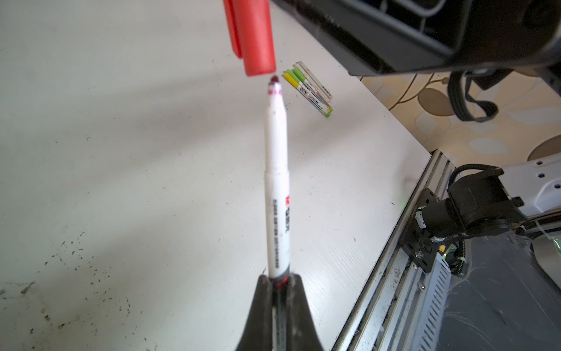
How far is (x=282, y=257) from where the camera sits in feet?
0.287

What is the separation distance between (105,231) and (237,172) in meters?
0.170

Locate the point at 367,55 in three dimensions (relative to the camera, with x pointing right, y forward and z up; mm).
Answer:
(38, 85, 49)

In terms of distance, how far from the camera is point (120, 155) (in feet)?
0.846

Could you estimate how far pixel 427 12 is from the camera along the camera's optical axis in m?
0.063

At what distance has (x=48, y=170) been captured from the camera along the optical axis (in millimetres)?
222

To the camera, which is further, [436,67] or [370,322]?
[370,322]

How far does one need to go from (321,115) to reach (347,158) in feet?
0.371

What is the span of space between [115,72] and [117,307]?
31.7 centimetres

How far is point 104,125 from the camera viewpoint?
0.876ft

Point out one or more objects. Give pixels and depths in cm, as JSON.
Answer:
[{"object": "stubby red plastic cap", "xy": [254, 40], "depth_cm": 6.1}, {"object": "slim white plastic pen", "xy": [276, 182], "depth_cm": 8.1}]

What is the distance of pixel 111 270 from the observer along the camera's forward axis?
204mm

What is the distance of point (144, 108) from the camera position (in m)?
0.301

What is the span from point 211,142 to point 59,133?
0.587ft

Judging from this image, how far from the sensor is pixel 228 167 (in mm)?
309

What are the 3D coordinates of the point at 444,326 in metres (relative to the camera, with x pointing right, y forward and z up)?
(0.270, 0.319, -0.231)

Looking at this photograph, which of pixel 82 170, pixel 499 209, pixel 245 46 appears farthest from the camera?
pixel 499 209

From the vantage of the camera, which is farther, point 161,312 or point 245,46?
point 161,312
